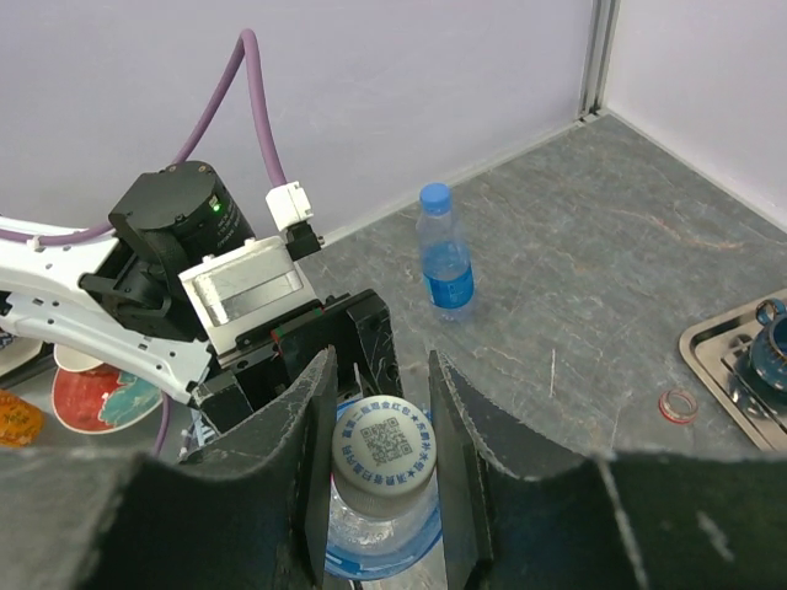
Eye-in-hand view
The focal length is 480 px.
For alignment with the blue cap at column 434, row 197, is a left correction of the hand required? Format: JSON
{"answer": false}

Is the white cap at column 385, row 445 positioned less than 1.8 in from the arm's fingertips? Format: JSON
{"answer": true}

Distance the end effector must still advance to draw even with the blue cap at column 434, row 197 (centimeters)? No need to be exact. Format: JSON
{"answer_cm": 33}

